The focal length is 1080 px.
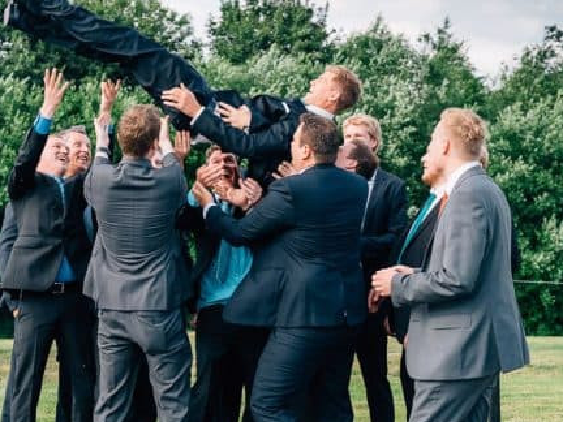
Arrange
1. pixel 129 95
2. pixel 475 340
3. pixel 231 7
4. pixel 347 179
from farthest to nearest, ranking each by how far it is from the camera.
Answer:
pixel 231 7 → pixel 129 95 → pixel 347 179 → pixel 475 340

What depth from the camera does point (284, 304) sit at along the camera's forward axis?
612 cm

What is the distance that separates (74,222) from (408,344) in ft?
8.29

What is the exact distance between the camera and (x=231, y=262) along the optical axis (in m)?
7.04

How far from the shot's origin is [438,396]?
5269 mm

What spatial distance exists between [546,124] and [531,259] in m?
5.28

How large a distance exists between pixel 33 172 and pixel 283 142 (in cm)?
155

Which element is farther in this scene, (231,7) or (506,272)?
(231,7)

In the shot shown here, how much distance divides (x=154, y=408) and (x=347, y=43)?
3737cm

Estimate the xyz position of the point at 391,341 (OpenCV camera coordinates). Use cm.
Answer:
(239, 285, 2354)

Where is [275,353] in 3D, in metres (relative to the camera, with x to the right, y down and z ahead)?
(-0.03, 0.81, 6.15)

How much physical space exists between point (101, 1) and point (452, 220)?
124 feet

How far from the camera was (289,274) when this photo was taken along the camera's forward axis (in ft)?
20.2

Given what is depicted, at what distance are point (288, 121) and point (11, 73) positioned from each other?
30181mm

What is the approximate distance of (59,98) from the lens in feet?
21.7

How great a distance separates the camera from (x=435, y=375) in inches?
207

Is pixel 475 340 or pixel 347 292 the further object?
pixel 347 292

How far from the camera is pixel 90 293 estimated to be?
6330 mm

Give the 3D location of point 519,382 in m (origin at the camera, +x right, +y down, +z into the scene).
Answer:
(3.11, 2.24, 14.17)

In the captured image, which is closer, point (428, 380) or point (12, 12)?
point (428, 380)

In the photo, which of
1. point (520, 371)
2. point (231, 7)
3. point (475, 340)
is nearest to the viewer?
point (475, 340)

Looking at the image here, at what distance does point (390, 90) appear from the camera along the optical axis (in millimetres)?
38906

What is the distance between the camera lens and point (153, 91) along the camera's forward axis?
7.30 metres
